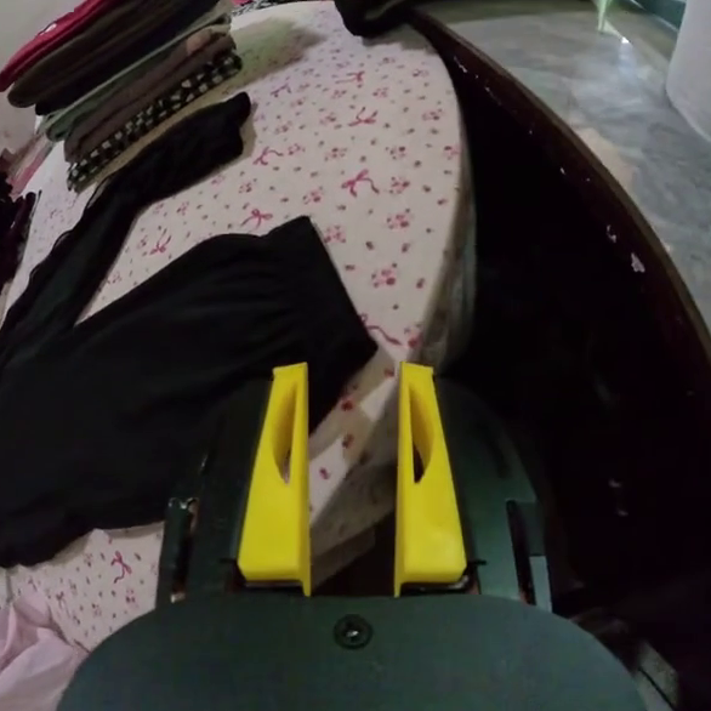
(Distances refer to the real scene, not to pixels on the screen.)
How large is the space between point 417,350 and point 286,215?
0.575 feet

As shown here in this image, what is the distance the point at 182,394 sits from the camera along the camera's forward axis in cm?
26.1

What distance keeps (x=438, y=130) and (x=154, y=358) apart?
33.8 cm

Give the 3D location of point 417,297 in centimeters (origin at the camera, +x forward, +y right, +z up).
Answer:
(23.4, 4.4, 4.0)

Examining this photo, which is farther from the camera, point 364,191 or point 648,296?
point 364,191

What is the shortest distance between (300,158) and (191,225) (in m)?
0.14

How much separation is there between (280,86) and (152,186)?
0.22 metres

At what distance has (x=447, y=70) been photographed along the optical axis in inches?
11.99

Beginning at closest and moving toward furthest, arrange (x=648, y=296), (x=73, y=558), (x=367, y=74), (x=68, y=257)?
(x=648, y=296)
(x=73, y=558)
(x=367, y=74)
(x=68, y=257)

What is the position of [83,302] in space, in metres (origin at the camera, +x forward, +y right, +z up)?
(0.359, -0.356, 0.073)

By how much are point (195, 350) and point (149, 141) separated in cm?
46.1

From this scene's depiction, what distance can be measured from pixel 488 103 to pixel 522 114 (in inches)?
2.12

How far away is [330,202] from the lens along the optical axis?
0.28 metres

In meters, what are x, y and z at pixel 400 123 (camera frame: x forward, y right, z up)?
(0.292, 0.046, 0.230)

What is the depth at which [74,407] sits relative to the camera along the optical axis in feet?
1.01

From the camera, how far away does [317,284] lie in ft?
0.83

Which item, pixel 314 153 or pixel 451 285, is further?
pixel 314 153

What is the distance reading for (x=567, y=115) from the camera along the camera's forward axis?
0.20 meters

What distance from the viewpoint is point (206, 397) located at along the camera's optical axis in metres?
0.26

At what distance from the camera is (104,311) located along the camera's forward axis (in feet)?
1.03

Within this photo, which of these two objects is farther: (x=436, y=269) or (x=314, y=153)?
(x=314, y=153)

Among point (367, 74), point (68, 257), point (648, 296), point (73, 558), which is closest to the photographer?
point (648, 296)

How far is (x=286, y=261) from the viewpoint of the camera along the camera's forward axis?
0.27 meters
